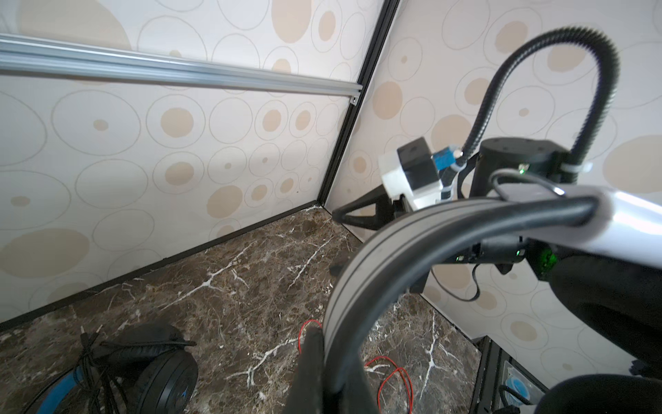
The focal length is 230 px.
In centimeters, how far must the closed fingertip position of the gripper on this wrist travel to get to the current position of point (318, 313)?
54.4

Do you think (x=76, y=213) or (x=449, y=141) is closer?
(x=76, y=213)

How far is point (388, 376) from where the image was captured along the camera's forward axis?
1.768ft

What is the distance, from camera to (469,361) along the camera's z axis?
63.6cm

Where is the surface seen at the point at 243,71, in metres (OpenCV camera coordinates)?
(-0.165, -0.247, 0.451)

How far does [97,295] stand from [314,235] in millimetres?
548

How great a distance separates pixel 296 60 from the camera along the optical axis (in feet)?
1.828

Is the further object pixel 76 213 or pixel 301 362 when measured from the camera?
pixel 76 213

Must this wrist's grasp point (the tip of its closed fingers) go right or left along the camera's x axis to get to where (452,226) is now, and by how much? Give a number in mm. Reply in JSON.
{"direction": "right", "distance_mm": 36}

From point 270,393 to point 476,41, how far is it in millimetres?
864

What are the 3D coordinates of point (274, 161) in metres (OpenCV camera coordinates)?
(-0.162, -0.128, 0.700)

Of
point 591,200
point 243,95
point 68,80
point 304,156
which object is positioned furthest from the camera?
point 304,156

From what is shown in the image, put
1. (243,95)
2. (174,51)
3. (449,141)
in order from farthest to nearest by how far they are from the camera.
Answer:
(449,141), (243,95), (174,51)

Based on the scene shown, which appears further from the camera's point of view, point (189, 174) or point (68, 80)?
point (189, 174)

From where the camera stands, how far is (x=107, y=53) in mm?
312

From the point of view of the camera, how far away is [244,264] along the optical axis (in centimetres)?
63.7

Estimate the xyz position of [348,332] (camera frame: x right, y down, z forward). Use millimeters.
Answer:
(6, 32, 64)

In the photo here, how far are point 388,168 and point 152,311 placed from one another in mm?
561

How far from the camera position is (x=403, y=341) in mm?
617

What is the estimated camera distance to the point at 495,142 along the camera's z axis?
22.8 centimetres

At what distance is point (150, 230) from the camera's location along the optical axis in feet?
1.762

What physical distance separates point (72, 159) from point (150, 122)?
123 millimetres

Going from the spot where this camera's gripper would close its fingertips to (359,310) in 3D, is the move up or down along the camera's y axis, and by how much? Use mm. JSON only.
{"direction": "up", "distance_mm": 24}

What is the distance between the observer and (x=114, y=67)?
32.3cm

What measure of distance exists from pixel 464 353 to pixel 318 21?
2.932 ft

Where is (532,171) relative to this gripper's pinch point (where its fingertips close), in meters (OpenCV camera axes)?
(0.174, -0.079, 0.103)

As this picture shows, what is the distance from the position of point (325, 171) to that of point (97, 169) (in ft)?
2.183
